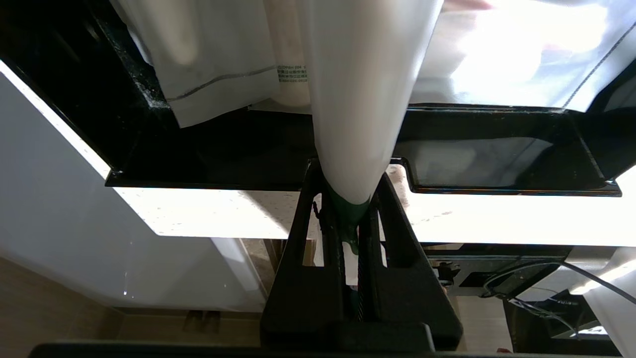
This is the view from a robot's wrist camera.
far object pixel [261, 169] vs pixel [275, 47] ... pixel [261, 169]
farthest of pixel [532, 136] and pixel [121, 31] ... pixel [532, 136]
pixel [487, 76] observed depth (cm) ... 12.4
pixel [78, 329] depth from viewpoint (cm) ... 103.6
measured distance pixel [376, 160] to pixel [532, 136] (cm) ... 9.4
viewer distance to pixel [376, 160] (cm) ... 8.9
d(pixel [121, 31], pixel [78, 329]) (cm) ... 126.8
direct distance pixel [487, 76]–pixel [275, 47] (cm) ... 8.2
